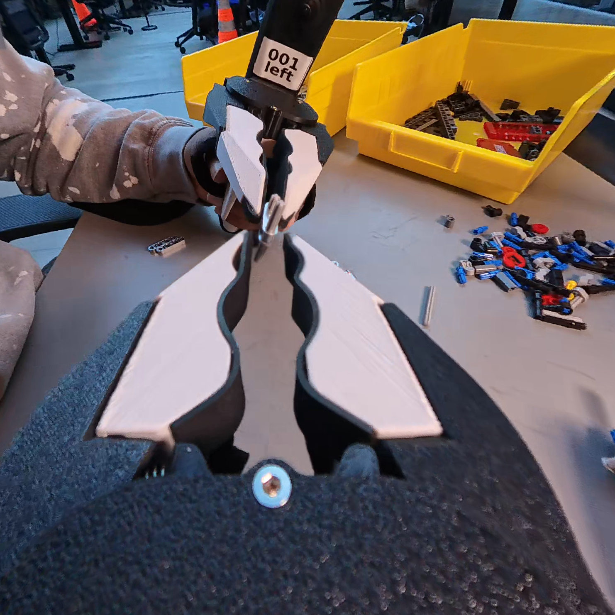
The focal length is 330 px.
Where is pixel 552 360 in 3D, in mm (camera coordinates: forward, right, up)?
(245, 158, -32)

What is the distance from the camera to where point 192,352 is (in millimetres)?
79

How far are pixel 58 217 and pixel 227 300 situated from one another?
45.1 cm

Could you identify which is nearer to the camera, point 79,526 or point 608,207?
point 79,526

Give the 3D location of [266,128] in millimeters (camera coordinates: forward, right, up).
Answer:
(227, -31, 130)

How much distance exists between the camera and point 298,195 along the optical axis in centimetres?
17.5

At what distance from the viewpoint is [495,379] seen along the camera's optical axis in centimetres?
23.5

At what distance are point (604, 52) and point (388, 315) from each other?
57.7 centimetres

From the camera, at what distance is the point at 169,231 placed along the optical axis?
13.02 inches

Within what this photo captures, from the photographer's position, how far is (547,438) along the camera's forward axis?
21.3 cm

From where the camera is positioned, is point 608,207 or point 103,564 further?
point 608,207

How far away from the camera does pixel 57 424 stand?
0.062m

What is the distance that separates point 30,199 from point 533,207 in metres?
0.621

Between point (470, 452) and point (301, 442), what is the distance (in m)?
0.153

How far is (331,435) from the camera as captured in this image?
0.075 meters

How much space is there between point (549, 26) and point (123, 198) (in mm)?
586

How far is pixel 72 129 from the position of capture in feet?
0.988

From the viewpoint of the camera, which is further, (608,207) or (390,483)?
(608,207)

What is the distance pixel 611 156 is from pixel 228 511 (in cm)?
55.4

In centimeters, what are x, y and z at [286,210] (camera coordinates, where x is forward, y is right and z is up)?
(16.6, -1.2, 5.0)

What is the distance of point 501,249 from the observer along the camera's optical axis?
0.998 ft
